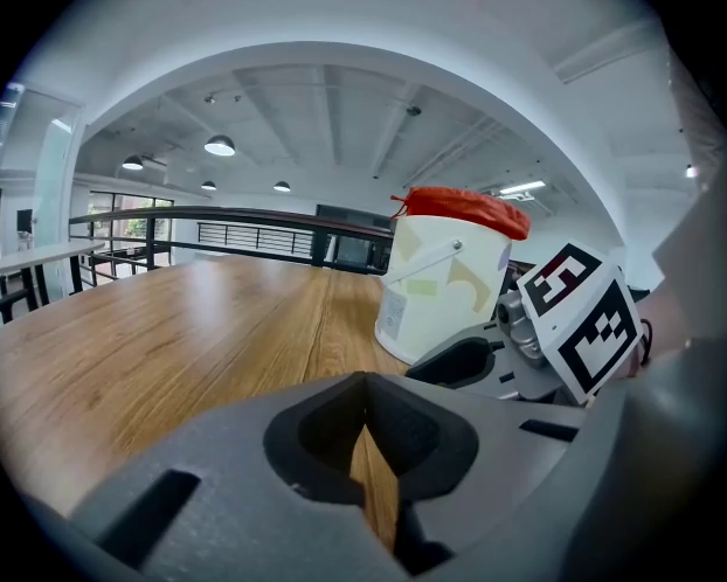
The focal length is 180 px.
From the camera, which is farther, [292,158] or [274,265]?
[292,158]

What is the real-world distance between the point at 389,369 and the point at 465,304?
0.126 meters

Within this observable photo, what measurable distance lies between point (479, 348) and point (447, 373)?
0.136ft

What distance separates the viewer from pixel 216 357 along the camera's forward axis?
0.542 feet

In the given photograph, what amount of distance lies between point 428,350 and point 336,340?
13.5 cm

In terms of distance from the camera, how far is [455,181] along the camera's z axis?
4.604 meters

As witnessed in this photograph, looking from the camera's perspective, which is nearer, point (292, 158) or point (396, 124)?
point (396, 124)

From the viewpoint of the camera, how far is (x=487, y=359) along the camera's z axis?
0.128 m

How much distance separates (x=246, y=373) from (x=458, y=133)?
4.751 meters

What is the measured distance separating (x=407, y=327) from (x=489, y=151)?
4751mm

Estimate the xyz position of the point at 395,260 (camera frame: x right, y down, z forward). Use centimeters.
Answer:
(4.6, -4.4, 24.5)

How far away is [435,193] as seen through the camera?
0.629 feet

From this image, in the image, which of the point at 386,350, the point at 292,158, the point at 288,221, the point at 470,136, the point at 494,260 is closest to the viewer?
the point at 494,260

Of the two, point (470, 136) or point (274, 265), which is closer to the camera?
point (274, 265)

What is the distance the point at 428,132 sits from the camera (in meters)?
2.944

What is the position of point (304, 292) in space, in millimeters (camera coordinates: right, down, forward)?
(-153, 5, 443)

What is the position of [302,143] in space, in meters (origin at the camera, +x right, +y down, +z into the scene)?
(-1.799, -4.355, 4.080)

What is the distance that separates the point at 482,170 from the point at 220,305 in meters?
5.610

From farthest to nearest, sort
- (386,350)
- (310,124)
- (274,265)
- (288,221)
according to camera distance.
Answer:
(310,124), (288,221), (274,265), (386,350)

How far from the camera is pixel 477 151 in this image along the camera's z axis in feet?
9.380

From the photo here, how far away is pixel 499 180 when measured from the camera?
3.503 m

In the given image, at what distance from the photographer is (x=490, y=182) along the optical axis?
12.430 ft

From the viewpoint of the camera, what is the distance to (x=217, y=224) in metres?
5.170
